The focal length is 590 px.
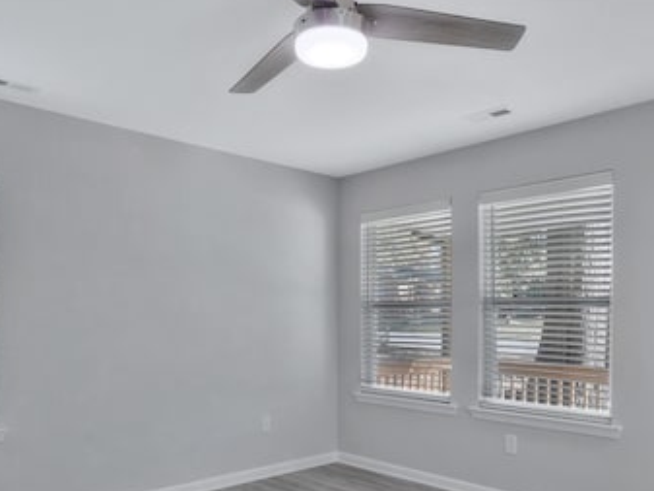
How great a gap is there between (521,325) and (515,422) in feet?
2.24

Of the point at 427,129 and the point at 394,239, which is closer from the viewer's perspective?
the point at 427,129

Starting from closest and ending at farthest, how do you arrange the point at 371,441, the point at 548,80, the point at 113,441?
the point at 548,80 < the point at 113,441 < the point at 371,441

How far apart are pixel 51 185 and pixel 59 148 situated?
25 cm

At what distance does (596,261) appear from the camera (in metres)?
3.79

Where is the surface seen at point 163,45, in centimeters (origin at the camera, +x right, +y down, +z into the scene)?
(-78, -94, 296)

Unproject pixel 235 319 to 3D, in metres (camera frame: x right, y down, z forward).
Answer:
(-0.73, 0.60, 4.74)

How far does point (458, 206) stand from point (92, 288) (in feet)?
8.92

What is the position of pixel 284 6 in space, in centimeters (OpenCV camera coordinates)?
(-18, -98, 259)

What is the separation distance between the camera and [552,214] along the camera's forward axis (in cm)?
406

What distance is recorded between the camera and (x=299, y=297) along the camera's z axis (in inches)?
205

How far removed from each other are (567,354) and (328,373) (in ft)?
7.24

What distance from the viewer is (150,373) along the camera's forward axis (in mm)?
4197

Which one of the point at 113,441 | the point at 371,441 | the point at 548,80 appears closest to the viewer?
the point at 548,80

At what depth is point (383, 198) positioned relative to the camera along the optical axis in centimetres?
519

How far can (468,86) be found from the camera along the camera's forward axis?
3.42 metres

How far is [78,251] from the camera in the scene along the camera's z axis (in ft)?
12.9

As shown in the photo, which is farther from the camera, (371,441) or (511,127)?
(371,441)

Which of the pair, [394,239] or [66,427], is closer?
[66,427]

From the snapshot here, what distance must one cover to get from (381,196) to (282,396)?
1.92m

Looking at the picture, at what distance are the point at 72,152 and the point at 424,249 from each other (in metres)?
2.69

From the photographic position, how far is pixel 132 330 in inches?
163

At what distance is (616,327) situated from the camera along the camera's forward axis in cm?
364
